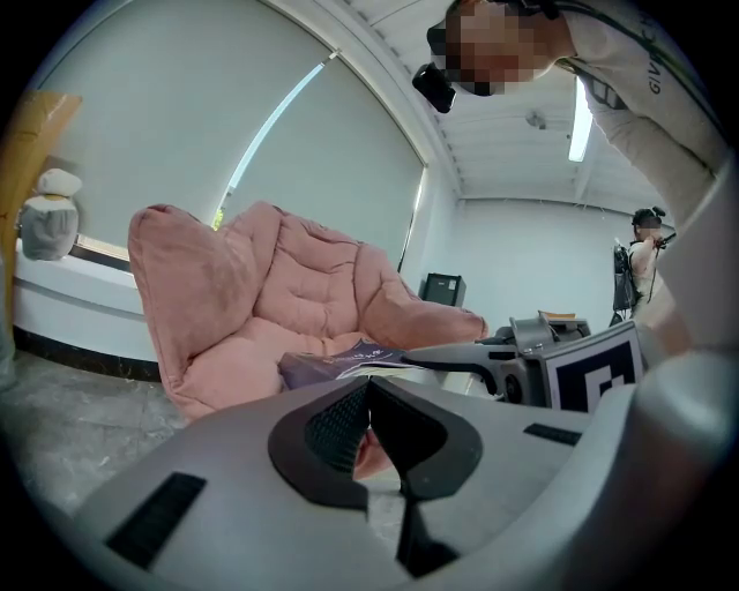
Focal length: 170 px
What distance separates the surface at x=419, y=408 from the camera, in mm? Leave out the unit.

67

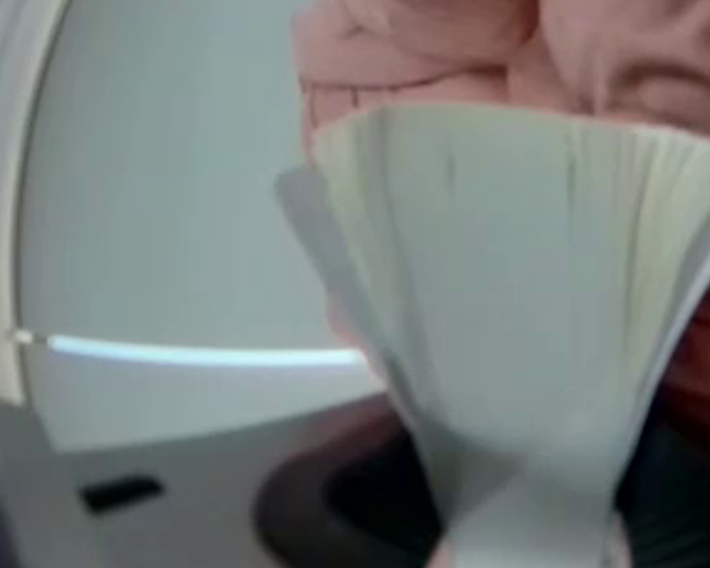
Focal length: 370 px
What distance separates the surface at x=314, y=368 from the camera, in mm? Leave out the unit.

1160

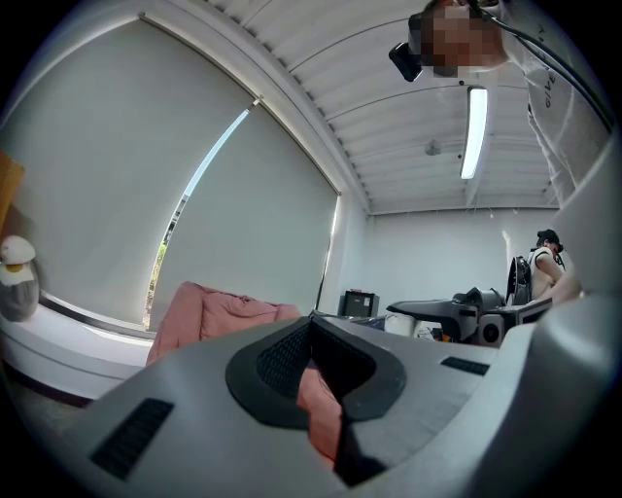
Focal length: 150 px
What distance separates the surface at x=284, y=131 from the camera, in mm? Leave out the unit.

1322

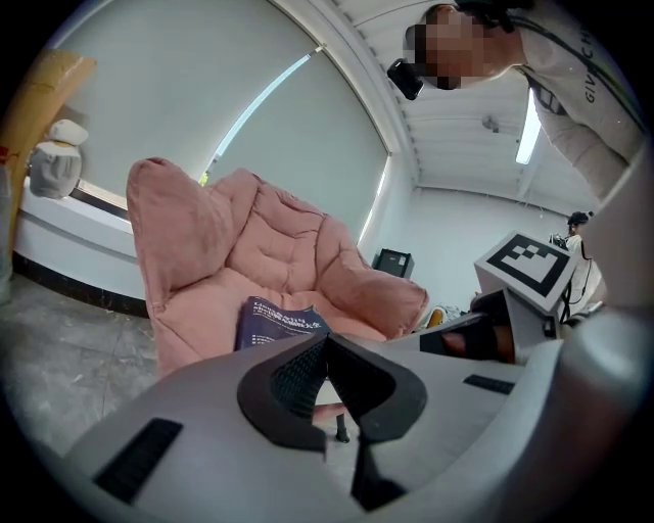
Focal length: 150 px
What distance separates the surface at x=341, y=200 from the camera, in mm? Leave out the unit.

1552

